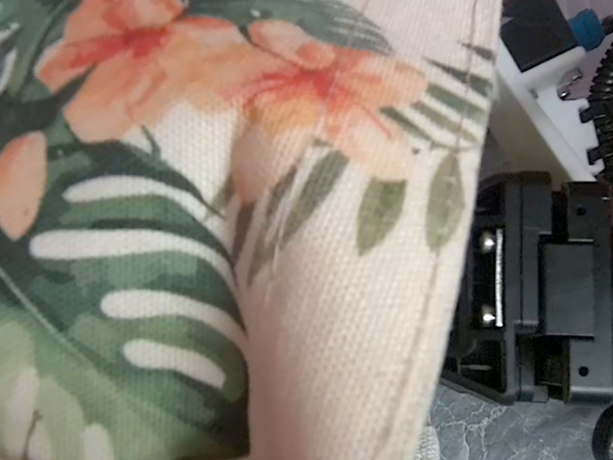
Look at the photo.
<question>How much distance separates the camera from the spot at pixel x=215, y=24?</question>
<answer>It's 4.8 in away.</answer>
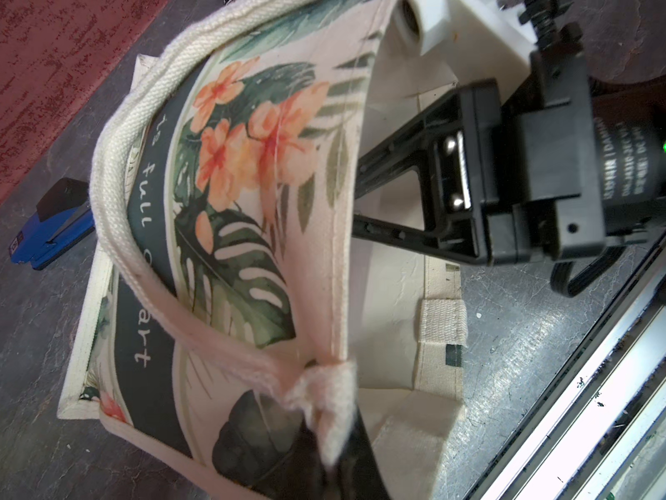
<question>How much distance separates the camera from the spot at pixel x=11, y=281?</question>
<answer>It's 16.1 in away.</answer>
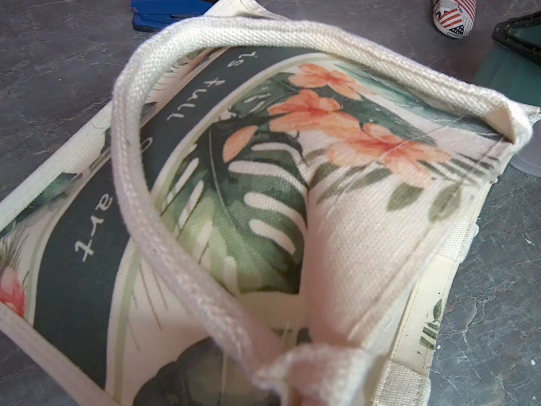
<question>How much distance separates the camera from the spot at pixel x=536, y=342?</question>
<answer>It's 12.9 in away.</answer>
